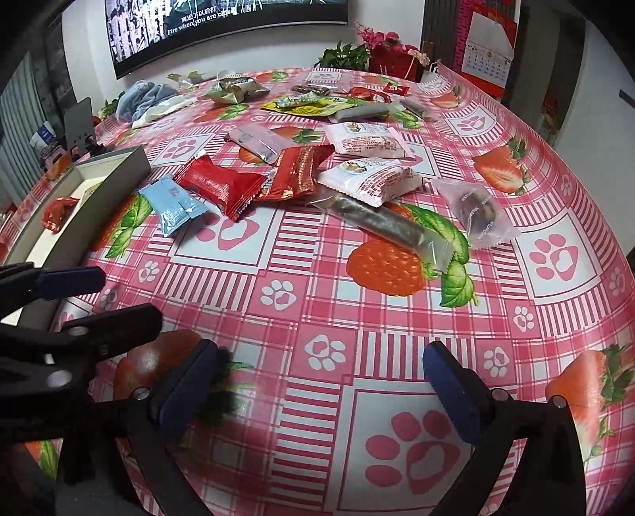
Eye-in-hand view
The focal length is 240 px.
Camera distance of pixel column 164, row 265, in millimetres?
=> around 124 mm
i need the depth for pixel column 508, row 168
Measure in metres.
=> around 0.167 m
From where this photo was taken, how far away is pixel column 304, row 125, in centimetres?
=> around 22.2 cm
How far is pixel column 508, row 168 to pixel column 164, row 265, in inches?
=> around 11.4 in
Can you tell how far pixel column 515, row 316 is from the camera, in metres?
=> around 0.104 m
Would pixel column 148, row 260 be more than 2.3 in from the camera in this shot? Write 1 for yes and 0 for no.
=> 1
